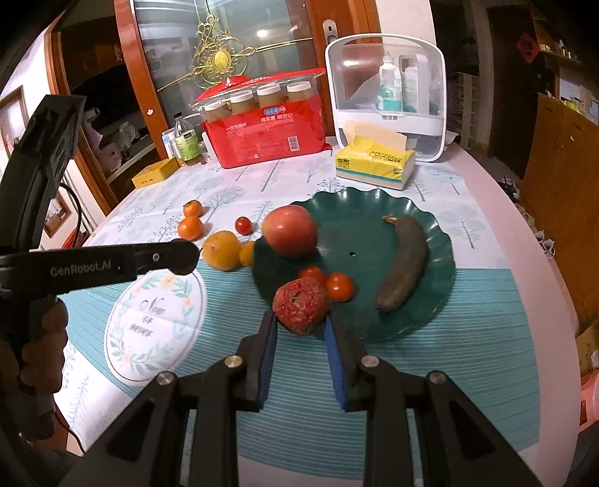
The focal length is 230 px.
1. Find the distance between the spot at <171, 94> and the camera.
588 millimetres.
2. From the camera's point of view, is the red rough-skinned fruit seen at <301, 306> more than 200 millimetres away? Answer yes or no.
No.
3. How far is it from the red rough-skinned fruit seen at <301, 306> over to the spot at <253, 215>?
302 millimetres.
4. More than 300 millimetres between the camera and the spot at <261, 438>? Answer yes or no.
No.
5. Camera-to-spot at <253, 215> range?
381 millimetres.
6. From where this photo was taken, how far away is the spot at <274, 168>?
503 millimetres.
